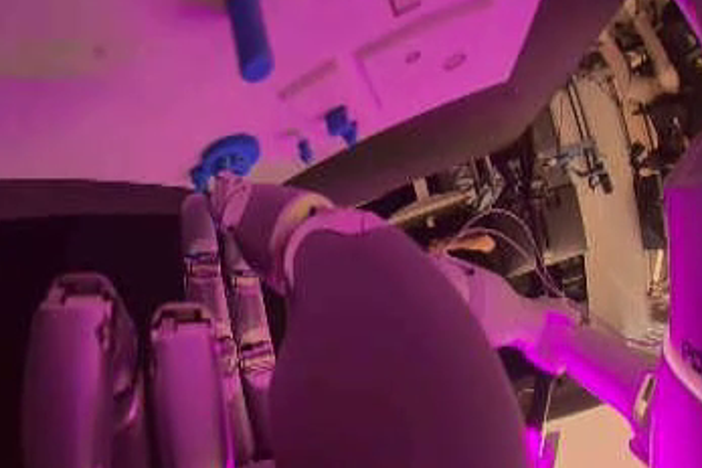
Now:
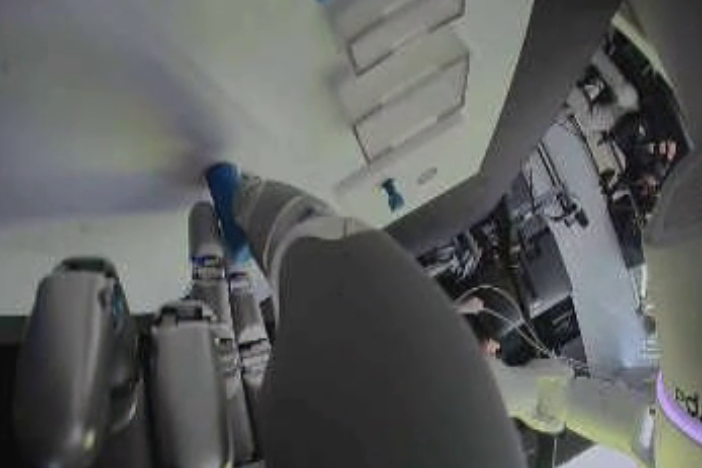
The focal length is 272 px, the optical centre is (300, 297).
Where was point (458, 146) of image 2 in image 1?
[488, 38]
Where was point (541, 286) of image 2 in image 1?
[556, 239]
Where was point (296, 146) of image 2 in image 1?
out of view
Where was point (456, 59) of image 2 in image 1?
out of view
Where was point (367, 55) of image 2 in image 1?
out of view
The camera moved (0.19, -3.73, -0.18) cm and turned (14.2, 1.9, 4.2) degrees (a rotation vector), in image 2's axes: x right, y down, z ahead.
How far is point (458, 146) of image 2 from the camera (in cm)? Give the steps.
Match in image 1: (488, 38)
Lens distortion: too large to triangulate
Estimated depth ≈ 21.5 cm
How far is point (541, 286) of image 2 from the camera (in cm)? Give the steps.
Match in image 1: (556, 239)
Lens distortion: too large to triangulate
Estimated depth ≈ 112.9 cm
